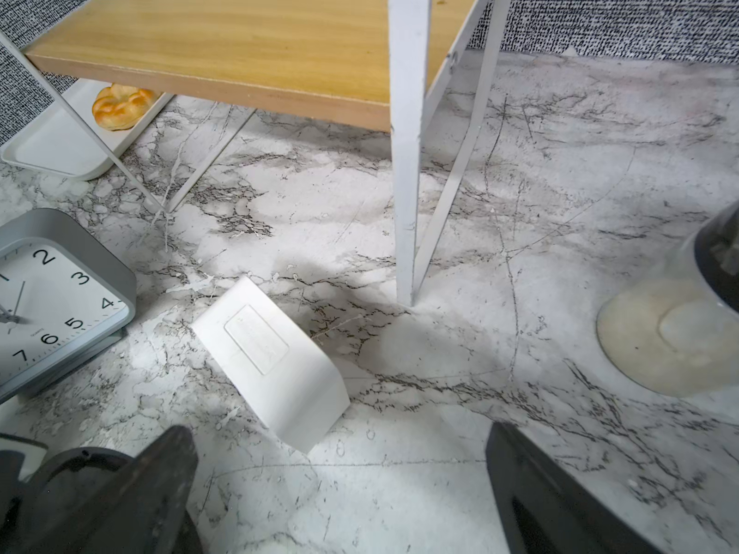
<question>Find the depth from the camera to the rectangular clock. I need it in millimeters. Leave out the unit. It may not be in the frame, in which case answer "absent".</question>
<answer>204</answer>
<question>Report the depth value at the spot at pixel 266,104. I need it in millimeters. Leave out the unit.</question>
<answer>139</answer>
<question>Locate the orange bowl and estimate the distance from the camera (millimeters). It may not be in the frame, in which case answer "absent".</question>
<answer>absent</answer>
